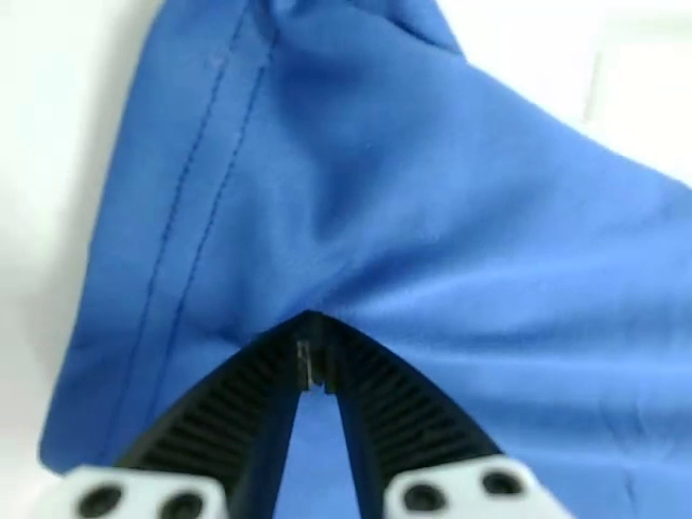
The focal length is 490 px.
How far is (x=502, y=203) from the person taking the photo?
0.114 meters

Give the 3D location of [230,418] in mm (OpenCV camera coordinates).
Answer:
(-22, 30, 92)

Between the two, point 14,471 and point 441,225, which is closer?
point 441,225

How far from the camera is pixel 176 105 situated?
10.1 cm

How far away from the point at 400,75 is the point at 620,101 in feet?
0.158

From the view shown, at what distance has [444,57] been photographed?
3.89 inches

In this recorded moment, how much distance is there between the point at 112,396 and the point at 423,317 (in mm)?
82

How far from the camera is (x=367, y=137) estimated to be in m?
0.105

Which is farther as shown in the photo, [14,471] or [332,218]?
[14,471]

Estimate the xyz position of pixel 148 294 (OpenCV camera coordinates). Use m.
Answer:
(-0.047, 0.008, 0.117)

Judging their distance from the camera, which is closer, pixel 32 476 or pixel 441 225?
pixel 441 225

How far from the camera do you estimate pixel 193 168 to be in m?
0.107

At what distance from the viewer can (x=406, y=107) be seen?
102 mm

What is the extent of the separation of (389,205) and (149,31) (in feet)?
0.197

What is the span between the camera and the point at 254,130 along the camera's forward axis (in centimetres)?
10.5

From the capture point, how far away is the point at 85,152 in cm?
10.6

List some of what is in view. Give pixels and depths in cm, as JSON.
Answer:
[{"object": "blue shirt", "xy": [454, 215], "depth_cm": 11.4}, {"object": "stitched hem", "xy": [204, 161], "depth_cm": 10.6}]

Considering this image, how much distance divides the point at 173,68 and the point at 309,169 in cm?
3.4
